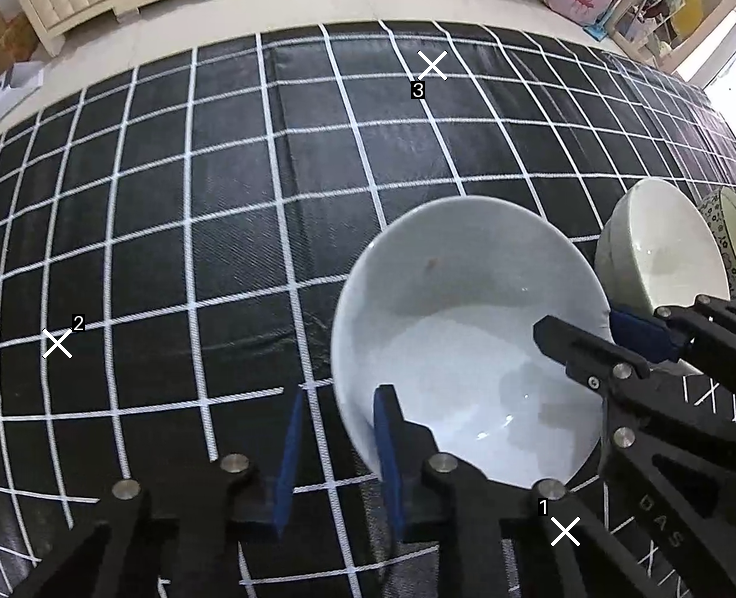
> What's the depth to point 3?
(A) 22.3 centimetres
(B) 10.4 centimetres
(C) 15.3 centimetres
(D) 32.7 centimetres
(A) 22.3 centimetres
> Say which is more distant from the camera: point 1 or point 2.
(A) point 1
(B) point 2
(B) point 2
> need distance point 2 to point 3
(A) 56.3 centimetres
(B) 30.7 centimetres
(B) 30.7 centimetres
